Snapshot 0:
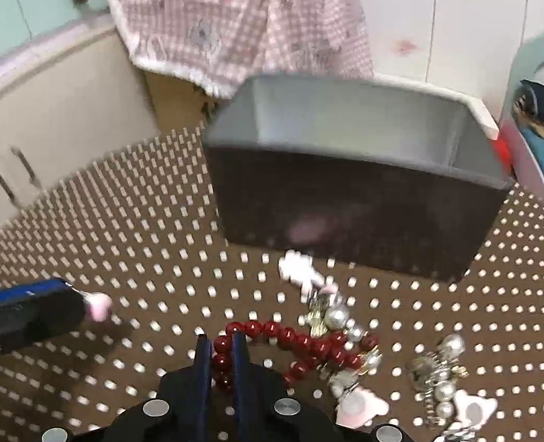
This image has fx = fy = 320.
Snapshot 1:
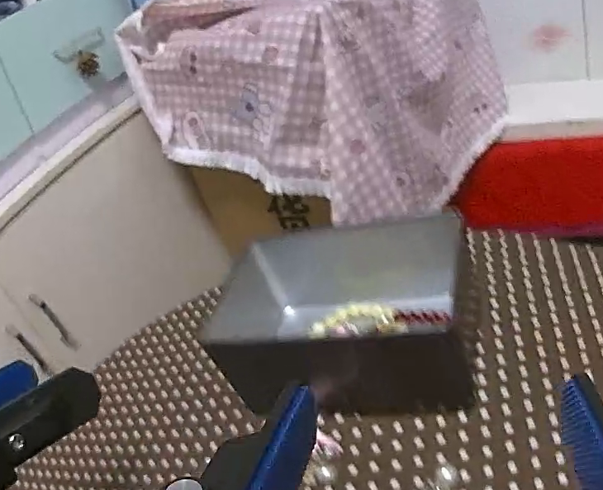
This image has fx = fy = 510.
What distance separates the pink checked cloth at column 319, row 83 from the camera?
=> 32.2 in
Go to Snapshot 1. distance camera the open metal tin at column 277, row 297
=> 14.4 in
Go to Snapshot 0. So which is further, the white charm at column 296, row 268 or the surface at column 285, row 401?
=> the white charm at column 296, row 268
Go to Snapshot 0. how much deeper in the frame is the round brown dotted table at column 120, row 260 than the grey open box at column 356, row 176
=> 1.9 in
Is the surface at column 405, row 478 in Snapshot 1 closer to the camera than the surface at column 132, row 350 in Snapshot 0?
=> no
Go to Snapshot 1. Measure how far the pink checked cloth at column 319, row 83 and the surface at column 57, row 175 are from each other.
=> 19.4 in
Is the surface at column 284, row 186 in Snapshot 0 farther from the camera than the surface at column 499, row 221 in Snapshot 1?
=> no
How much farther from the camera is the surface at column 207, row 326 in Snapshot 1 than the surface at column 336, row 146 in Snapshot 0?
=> 2.4 in
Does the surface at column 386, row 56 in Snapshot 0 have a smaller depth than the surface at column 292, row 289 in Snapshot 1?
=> no
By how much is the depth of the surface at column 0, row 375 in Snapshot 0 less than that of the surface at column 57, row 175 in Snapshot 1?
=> 28.6 in
